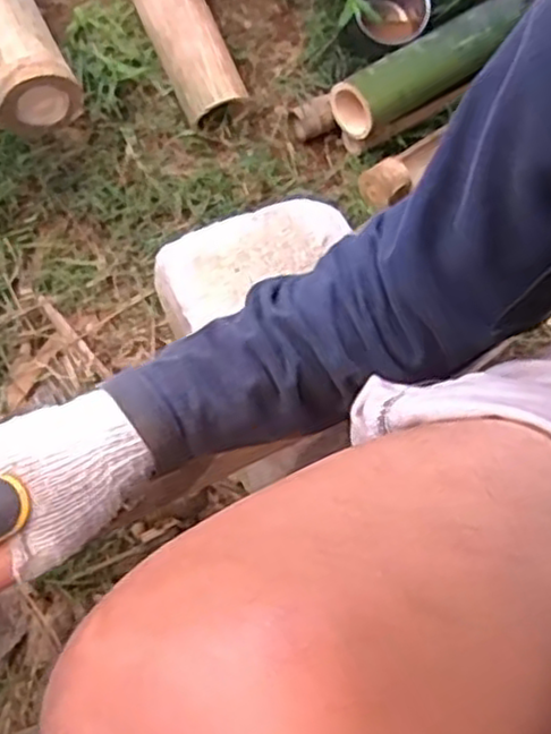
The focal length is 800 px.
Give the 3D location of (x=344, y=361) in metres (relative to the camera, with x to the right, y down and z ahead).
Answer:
(0.035, -0.003, 0.424)

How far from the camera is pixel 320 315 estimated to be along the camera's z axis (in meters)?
0.423

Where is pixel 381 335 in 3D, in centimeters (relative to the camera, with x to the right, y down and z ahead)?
(5.5, -1.7, 42.7)

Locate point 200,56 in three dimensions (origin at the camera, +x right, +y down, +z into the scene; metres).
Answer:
(-0.074, -0.303, 0.763)

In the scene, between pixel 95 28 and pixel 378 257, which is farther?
pixel 95 28

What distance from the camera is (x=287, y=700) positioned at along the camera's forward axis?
0.590 feet

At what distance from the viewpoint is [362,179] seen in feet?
2.669

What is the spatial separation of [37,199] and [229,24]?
0.290 metres

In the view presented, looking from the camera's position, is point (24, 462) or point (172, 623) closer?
point (172, 623)

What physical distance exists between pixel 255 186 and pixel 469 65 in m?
0.255

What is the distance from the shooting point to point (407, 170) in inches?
31.93

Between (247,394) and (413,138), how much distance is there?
542 millimetres

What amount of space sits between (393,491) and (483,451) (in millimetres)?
53

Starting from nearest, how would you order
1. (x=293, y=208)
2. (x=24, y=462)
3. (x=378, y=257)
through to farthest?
(x=24, y=462), (x=378, y=257), (x=293, y=208)

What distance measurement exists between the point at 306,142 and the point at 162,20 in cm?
19.3

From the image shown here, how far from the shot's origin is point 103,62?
77.5 centimetres

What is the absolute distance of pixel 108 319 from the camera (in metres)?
0.759

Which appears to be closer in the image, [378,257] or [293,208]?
[378,257]

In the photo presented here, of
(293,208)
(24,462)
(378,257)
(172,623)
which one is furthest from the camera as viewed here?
(293,208)

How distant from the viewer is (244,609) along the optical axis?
0.634 ft

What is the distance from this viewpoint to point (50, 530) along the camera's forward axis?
366 mm

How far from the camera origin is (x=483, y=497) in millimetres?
260

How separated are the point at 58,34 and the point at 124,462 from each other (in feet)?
1.874
